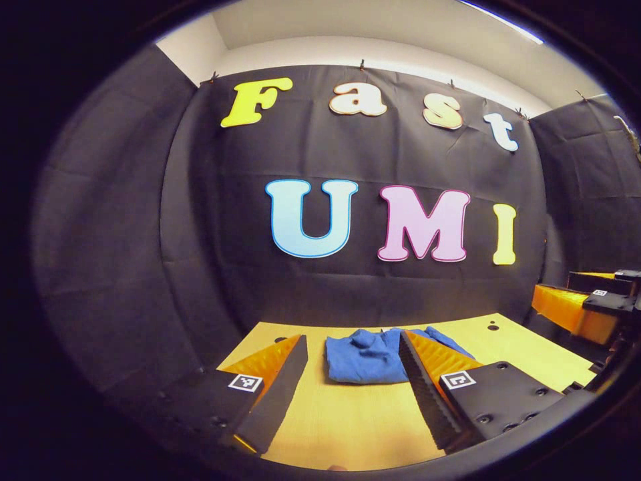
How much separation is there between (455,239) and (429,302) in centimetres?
34.4

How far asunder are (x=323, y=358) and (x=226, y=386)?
673 millimetres

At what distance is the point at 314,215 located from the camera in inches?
32.85

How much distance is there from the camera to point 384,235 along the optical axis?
822 mm

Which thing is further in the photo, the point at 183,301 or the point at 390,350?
the point at 183,301

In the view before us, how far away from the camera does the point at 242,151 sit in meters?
0.826

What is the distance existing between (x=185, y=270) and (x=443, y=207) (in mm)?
1159

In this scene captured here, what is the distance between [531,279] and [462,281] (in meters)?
0.527

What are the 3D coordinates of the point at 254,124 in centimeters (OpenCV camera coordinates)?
(-31.9, -59.0, 80.6)

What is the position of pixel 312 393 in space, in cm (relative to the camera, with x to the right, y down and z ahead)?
(-3.8, 45.3, 42.9)

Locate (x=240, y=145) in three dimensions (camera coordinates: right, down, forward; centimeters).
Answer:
(-36.8, -47.7, 82.3)

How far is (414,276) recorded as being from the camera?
823 millimetres

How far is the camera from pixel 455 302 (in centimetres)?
81.5

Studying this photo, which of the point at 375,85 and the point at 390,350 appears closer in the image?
the point at 390,350

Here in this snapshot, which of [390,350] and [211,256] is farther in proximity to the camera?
[211,256]

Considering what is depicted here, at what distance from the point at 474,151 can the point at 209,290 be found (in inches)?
57.78

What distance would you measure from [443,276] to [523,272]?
55.0cm

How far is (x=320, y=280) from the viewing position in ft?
2.858

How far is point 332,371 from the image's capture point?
0.481m

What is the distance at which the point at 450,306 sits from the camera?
820 millimetres

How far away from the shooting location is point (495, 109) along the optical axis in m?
0.696
